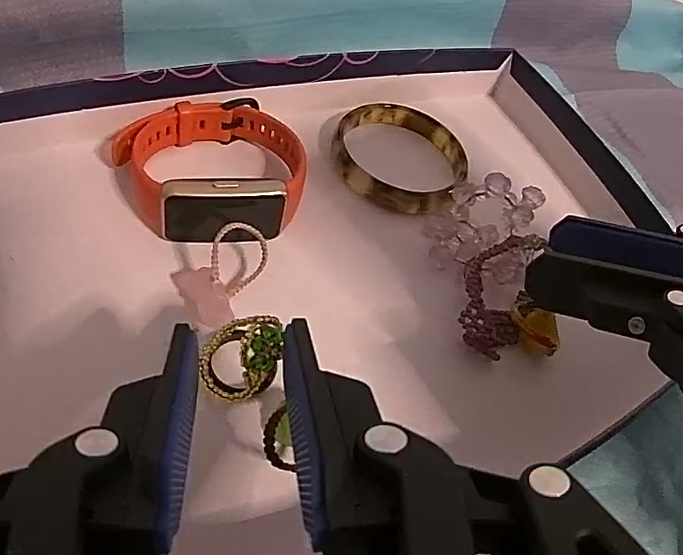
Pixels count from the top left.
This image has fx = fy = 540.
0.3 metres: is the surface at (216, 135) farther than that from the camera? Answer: no
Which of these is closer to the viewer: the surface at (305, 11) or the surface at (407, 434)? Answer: surface at (407, 434)
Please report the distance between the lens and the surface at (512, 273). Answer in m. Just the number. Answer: 0.205
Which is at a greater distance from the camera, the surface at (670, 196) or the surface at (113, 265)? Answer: surface at (670, 196)
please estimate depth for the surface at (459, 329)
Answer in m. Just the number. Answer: 0.194
